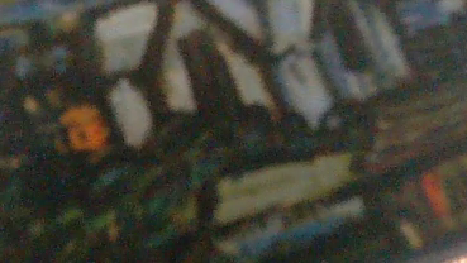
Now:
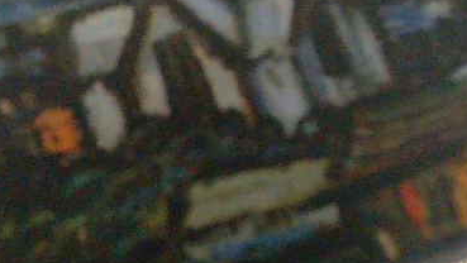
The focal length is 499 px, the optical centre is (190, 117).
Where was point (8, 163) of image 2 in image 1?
moved
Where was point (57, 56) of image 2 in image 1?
moved
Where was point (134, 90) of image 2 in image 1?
moved
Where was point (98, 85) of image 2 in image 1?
moved
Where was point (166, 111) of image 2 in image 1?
moved
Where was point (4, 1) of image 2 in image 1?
moved
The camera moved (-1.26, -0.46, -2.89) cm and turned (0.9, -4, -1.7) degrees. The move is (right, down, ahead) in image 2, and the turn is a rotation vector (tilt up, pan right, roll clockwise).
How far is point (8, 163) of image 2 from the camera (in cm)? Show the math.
In image 1: it moved, so can't triangulate
Depth ≈ 4.8 cm
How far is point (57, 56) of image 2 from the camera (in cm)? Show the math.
In image 1: it moved, so can't triangulate
Depth ≈ 4.8 cm
